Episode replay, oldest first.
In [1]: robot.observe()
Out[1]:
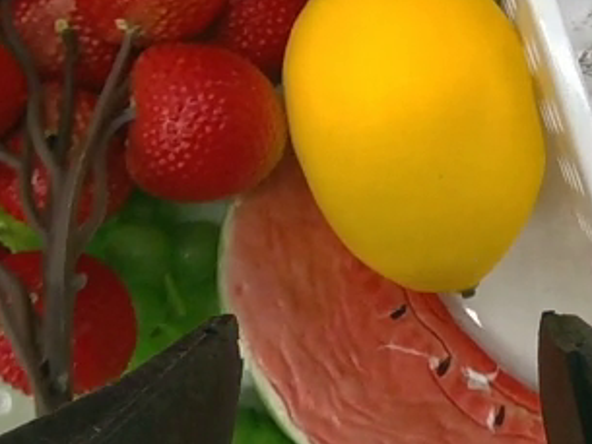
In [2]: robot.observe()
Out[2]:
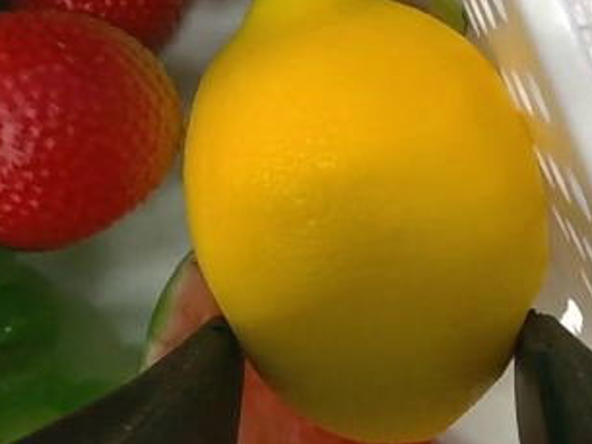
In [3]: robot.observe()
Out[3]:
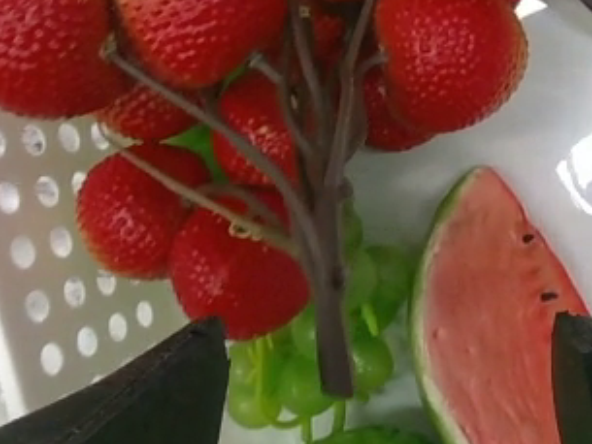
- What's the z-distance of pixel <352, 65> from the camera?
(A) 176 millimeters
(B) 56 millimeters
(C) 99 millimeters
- A
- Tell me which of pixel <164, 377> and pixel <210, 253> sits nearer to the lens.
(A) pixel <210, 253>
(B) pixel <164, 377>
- B
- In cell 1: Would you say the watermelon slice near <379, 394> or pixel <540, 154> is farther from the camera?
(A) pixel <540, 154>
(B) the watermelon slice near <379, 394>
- B
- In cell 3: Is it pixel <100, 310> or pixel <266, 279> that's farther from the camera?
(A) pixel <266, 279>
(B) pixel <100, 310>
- B
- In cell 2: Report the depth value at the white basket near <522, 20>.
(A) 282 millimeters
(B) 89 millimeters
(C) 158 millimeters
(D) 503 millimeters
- B
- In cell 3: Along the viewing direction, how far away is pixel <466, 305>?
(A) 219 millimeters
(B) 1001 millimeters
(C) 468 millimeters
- A
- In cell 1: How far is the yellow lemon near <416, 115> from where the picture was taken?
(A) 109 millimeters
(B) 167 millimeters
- B
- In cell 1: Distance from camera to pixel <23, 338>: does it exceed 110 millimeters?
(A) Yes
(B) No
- A
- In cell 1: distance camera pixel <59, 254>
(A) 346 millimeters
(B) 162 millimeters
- B
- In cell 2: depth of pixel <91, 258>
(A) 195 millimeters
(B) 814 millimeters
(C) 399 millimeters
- A
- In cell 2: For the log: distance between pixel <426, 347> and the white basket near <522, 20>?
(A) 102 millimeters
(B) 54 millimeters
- B
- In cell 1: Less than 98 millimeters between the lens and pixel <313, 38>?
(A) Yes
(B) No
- B
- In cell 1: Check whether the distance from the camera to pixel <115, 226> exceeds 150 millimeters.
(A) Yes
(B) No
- A
